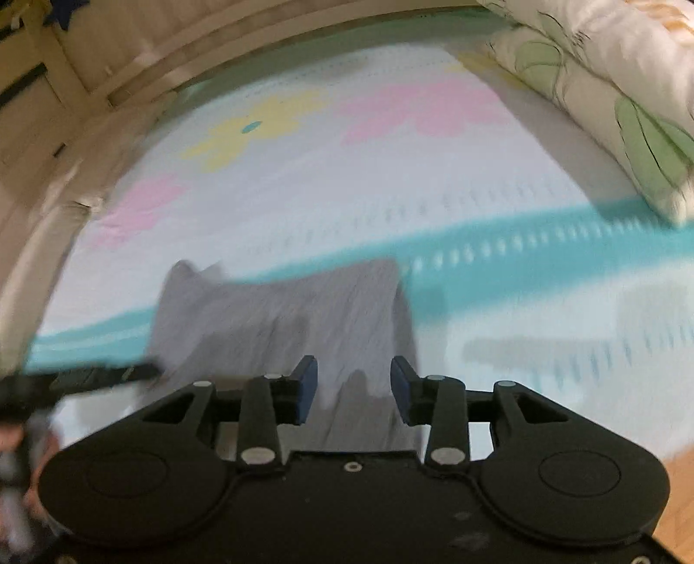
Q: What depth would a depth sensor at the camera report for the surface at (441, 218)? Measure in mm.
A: 360 millimetres
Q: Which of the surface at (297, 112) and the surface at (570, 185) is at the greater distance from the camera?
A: The surface at (297, 112)
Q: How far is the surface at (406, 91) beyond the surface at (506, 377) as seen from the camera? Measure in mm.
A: 329 millimetres
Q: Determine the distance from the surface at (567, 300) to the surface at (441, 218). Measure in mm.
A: 169 millimetres
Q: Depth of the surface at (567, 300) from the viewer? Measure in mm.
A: 265 millimetres
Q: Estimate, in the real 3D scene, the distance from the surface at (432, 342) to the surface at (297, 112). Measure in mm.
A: 589 millimetres
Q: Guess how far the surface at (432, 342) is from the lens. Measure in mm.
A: 278 millimetres
